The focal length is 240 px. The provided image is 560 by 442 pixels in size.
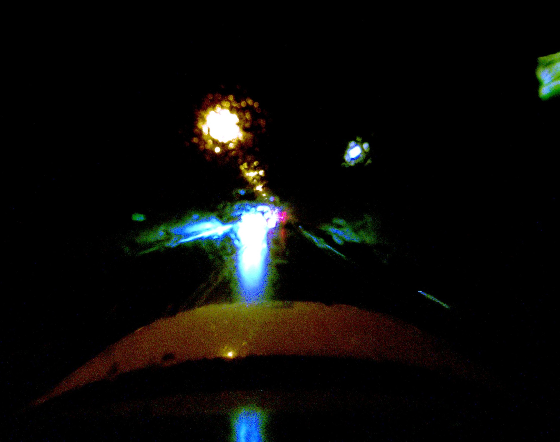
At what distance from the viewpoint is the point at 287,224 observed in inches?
1051

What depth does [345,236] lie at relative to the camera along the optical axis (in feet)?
40.9

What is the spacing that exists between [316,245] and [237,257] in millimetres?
3961

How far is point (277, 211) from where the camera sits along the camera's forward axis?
2658 cm

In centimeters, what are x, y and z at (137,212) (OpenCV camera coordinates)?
(-692, -39, 1128)

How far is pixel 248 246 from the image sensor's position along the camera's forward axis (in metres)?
10.7

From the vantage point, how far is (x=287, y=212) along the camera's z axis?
87.2 feet

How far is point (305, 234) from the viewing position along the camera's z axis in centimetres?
1638

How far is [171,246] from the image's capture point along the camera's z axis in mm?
11217

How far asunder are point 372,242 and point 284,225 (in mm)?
17844

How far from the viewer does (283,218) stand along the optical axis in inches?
1044

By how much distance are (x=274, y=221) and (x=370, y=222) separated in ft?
57.6

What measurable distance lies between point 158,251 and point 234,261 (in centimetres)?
432

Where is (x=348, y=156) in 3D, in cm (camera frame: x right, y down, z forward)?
(270, -249, 930)

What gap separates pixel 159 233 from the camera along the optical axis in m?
13.1

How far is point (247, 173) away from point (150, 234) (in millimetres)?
9591

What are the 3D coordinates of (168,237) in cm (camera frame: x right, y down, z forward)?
(-667, 97, 1399)

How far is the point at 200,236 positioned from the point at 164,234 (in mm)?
2493
